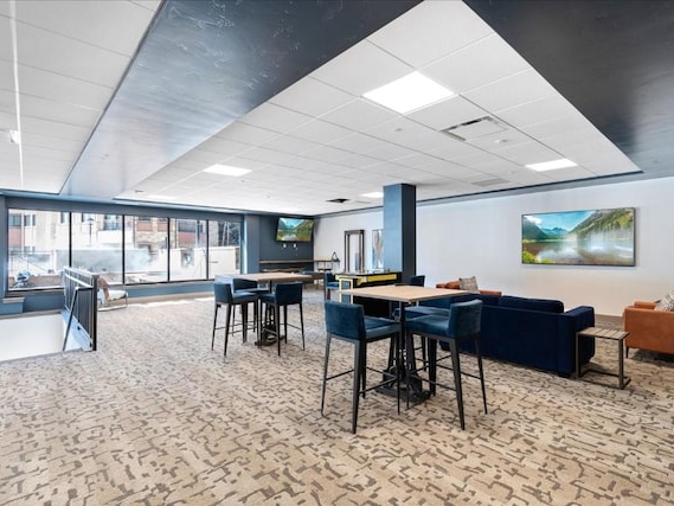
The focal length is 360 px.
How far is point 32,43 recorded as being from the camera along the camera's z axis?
7.61ft

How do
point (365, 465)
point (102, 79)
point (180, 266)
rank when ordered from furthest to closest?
point (180, 266)
point (102, 79)
point (365, 465)

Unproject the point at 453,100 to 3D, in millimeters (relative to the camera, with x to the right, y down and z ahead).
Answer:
(1061, -1398, 3278)

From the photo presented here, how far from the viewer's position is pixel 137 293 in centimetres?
1040

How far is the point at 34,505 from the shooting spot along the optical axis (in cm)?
198

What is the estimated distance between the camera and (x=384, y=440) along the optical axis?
8.57 ft

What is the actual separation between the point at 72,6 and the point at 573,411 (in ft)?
14.9

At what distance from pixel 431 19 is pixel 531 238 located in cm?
715

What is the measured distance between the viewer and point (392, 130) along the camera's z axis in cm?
408

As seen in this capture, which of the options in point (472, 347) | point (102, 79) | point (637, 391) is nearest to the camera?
point (102, 79)

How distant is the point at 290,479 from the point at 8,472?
182cm

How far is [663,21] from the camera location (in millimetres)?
1962

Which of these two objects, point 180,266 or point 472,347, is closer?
point 472,347

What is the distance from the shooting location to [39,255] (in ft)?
30.4

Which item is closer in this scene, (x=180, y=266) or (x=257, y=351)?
(x=257, y=351)

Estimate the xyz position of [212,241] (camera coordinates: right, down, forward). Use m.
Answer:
(-4.30, -0.41, 12.38)

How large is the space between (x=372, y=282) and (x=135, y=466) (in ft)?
15.3

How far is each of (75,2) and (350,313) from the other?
250 cm

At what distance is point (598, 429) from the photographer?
9.07ft

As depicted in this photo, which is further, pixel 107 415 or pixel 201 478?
pixel 107 415

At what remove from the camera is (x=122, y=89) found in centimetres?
288

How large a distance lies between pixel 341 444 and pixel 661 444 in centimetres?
227

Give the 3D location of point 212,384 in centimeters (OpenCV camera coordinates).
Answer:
(-131, 138, 376)
